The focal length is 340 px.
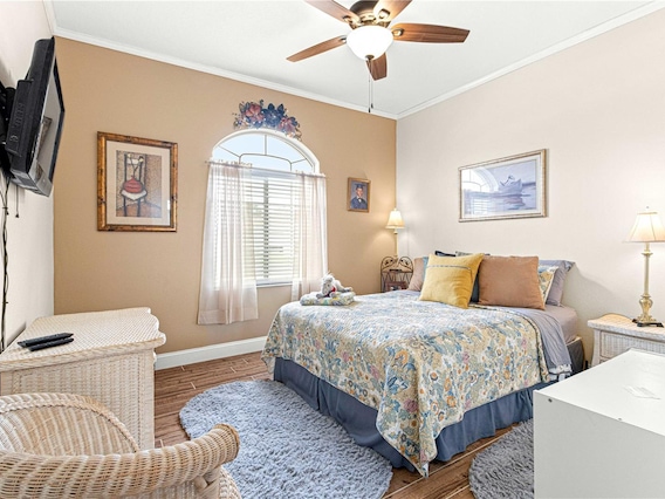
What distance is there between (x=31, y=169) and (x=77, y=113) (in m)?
2.10

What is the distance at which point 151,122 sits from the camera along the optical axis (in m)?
3.20

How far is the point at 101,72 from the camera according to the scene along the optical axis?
298 centimetres

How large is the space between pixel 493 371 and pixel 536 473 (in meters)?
0.86

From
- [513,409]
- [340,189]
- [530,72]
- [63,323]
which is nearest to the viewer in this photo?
[63,323]

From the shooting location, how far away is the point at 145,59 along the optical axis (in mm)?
3168

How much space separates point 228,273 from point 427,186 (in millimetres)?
2640

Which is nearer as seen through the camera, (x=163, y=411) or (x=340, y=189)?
(x=163, y=411)

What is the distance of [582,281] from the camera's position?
115 inches

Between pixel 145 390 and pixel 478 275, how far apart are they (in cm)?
257

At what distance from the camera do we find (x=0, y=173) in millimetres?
1346

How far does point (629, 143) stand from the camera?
267 cm

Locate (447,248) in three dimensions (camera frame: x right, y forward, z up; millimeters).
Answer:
(1380, 4084, 8)

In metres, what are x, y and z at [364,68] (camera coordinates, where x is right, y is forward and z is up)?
(0.33, 3.46, 1.83)

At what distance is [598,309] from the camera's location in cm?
282

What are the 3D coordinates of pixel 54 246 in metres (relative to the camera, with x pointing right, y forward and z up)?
(-2.27, 2.81, 0.02)

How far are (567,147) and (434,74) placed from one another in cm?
148

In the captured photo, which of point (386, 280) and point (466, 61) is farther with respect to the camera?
point (386, 280)

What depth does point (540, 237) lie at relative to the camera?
3.24 meters

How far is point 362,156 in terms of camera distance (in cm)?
453

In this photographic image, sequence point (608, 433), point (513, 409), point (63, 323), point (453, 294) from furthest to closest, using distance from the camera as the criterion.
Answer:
point (453, 294) > point (513, 409) > point (63, 323) > point (608, 433)

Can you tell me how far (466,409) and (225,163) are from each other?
303 centimetres
